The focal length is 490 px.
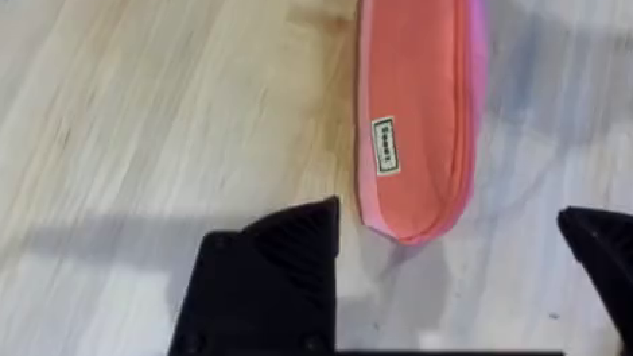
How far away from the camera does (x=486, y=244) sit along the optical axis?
1.205ft

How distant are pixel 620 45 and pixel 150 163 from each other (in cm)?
41.4

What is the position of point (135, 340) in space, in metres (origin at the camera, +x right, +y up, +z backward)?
(-0.110, -0.099, -0.305)

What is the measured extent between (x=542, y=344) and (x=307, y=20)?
301 millimetres

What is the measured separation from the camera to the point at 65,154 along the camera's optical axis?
31.5 centimetres

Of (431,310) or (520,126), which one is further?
(520,126)

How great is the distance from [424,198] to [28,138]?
9.65 inches

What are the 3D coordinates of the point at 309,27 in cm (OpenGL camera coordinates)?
(-0.5, 11.2, -36.8)

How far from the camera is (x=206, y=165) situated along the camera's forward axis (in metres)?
0.333

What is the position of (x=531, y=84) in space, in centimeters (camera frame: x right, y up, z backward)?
(18.0, 7.8, -40.3)

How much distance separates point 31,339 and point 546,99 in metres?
0.408

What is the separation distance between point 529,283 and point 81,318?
1.025 ft

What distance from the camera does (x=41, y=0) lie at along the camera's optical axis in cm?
32.9

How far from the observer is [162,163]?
0.326m

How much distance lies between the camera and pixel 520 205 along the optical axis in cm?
37.9

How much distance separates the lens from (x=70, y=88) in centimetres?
32.3

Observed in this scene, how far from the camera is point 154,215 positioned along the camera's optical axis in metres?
0.320

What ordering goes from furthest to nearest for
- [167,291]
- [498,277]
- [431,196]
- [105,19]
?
[498,277] > [105,19] > [167,291] > [431,196]

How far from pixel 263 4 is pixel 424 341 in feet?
0.885

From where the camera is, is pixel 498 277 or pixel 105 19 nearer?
pixel 105 19

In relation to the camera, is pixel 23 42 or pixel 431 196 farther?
pixel 23 42

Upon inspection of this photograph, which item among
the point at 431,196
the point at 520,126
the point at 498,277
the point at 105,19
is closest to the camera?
the point at 431,196

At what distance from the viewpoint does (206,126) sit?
0.337m
